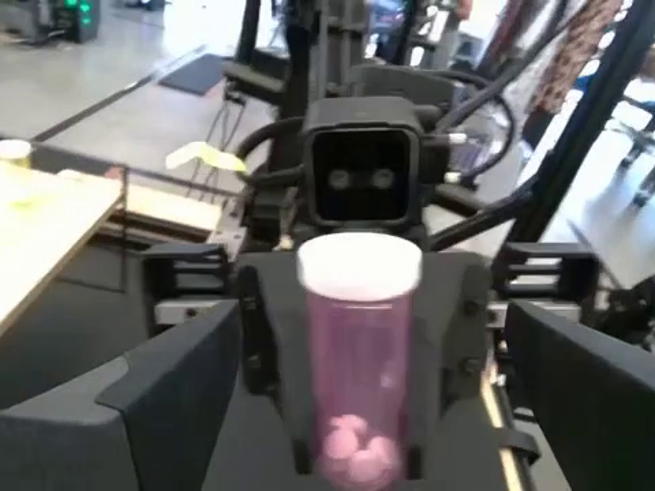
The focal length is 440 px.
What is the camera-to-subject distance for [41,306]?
54.0 cm

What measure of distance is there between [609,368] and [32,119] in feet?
10.911

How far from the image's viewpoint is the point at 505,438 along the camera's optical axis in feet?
1.761

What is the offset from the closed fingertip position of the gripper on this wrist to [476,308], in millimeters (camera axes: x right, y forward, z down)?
(45, 54, 4)

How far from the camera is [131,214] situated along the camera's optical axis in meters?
0.722

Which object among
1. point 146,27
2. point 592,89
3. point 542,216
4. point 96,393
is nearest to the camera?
point 96,393

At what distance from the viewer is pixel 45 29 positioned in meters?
3.842

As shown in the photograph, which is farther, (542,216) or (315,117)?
(542,216)

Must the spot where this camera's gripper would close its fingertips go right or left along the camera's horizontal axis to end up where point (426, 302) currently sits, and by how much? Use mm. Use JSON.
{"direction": "right", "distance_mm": 23}

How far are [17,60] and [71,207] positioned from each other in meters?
3.863

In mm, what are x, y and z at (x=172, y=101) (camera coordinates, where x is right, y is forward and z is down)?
(-1217, 3476, -1131)

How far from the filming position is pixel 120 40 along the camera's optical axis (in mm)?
4445

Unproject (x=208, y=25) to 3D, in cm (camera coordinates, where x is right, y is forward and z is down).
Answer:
(-139.8, 517.5, -258.1)

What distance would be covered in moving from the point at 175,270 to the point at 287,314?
7.3cm

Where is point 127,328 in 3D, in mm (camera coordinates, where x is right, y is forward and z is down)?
(-248, 546, 103)

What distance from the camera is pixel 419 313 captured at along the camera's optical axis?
0.144 meters

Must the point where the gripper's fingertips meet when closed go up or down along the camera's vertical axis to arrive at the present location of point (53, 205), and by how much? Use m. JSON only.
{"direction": "up", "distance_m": 0.063}

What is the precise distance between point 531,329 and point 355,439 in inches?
1.95

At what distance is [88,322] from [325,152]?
476 millimetres

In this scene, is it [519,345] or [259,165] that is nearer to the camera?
[519,345]

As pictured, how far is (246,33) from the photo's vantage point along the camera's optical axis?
1087mm

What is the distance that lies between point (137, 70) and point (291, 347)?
4347 mm

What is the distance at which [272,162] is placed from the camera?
1.919ft

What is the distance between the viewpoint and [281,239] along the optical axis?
2.169 ft

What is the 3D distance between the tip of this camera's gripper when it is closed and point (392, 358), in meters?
0.010

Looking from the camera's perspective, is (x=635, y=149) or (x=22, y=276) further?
(x=635, y=149)

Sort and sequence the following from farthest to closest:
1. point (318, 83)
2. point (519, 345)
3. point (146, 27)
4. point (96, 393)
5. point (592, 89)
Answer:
1. point (146, 27)
2. point (592, 89)
3. point (318, 83)
4. point (519, 345)
5. point (96, 393)
